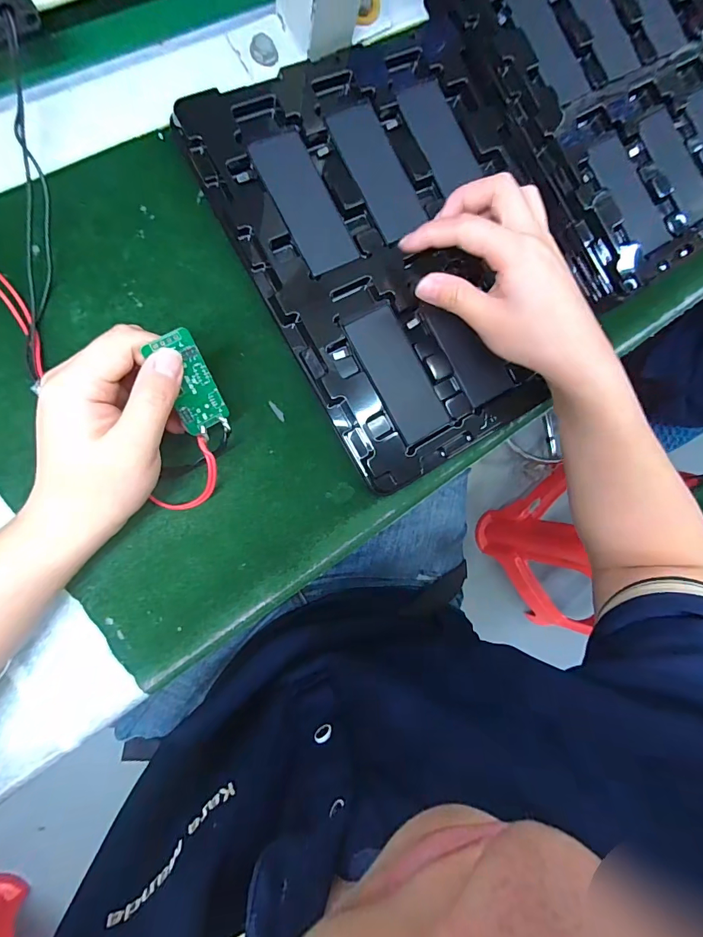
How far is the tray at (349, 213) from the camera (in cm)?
28.6
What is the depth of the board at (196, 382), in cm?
21.6
